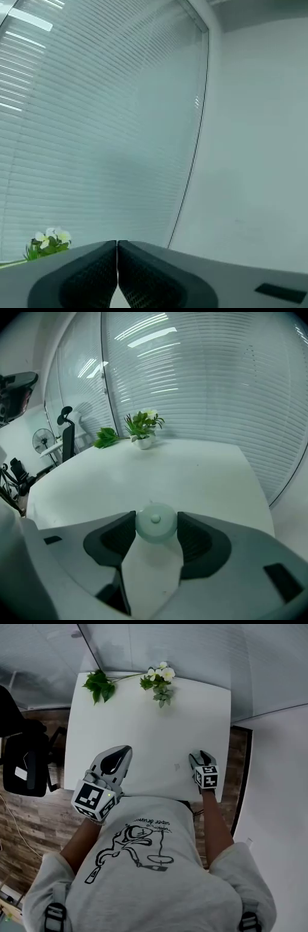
Query: How far is the white slatted blinds near (75, 111) from me, looking through this camera?
Result: 46.3 cm
Query: Report the depth value at point (28, 162).
Result: 36.1 cm
Query: Estimate the camera's range to point (236, 107).
Result: 102.3 cm
Query: What depth would a depth sensor at the camera report for point (242, 78)?
Result: 105.0 cm
Query: Along the viewing direction, how far away is point (77, 219)?
Result: 49.2 cm
Query: Point (134, 196) is how far from the camera?
Result: 69.3 cm
Query: Tell me how far it is between point (236, 107) and the white slatted blinds near (75, 111).
Result: 99.8 cm
